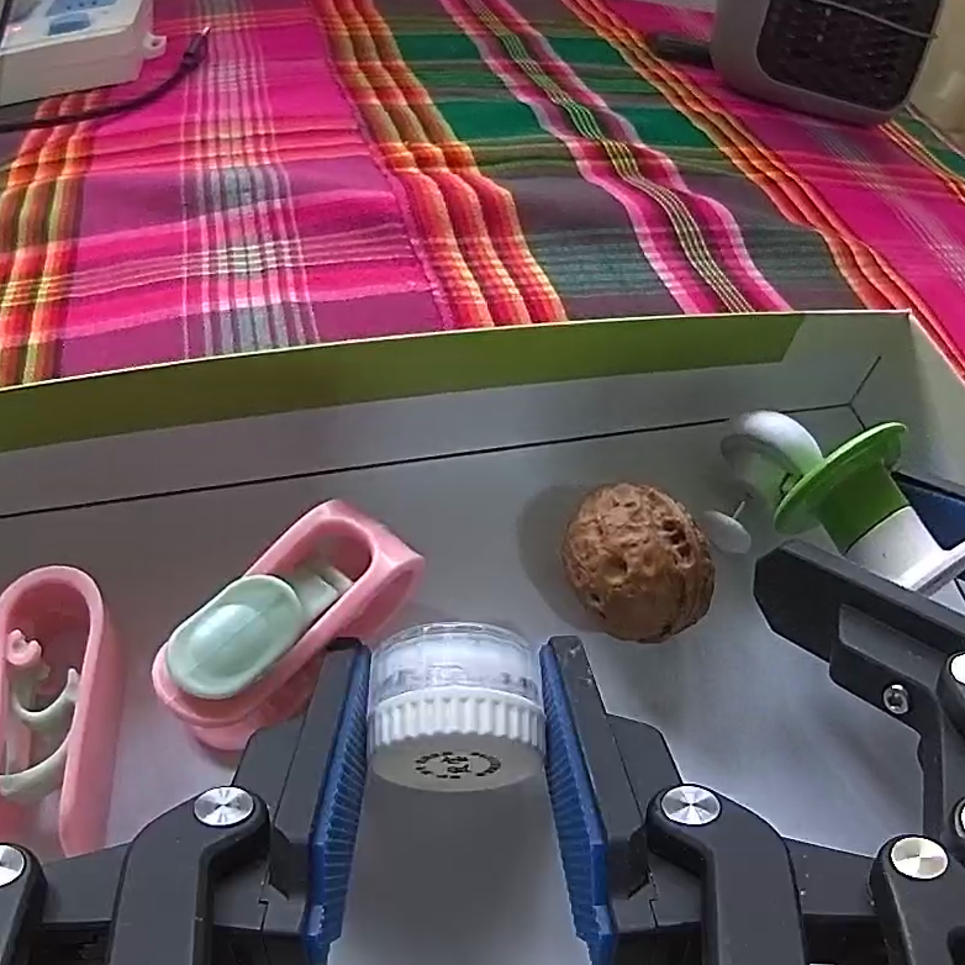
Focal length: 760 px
(1) Give your best guess for how wide the wrinkled brown walnut is.
A) 2.5 centimetres
B) 1.2 centimetres
Solution: A) 2.5 centimetres
(2) If I'm looking through this camera, how far away is the plaid cloth?
A) 80.2 centimetres
B) 43.4 centimetres
C) 23.5 centimetres
Solution: C) 23.5 centimetres
(3) Report the depth value at the wrinkled brown walnut.
A) 6.1 centimetres
B) 12.6 centimetres
Solution: B) 12.6 centimetres
